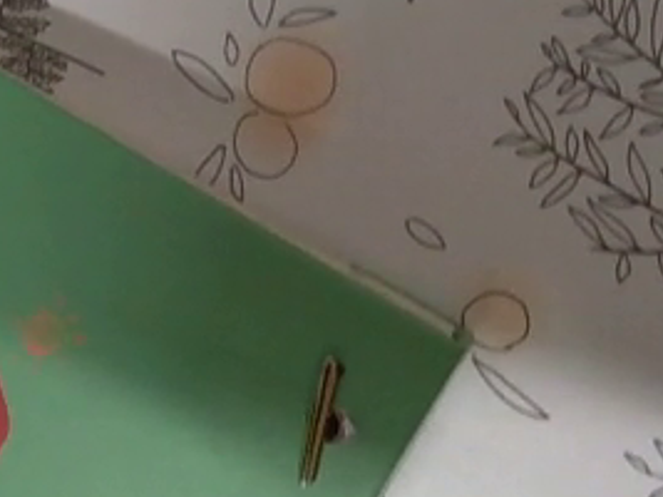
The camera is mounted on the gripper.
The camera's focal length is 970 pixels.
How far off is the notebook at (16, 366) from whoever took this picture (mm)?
The camera is 127 millimetres from the notebook at (16, 366).
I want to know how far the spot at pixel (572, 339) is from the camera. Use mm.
132 millimetres from the camera.
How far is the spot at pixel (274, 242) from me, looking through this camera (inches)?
Close to 4.8 inches.
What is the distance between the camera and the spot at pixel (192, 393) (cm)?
That's 12.3 centimetres.
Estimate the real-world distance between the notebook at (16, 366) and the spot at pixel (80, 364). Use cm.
Roughly 0.9 centimetres.
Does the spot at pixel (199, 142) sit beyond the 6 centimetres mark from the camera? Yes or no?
Yes
